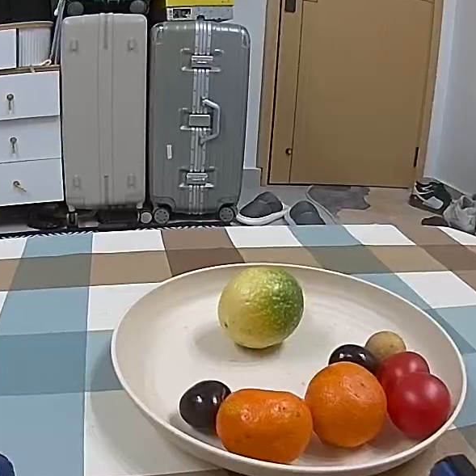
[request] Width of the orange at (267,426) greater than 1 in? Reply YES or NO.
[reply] YES
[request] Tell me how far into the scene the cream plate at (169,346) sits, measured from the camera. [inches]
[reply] 11.8 in
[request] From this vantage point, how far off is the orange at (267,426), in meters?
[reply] 0.198 m
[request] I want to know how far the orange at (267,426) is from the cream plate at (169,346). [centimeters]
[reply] 11.5 cm
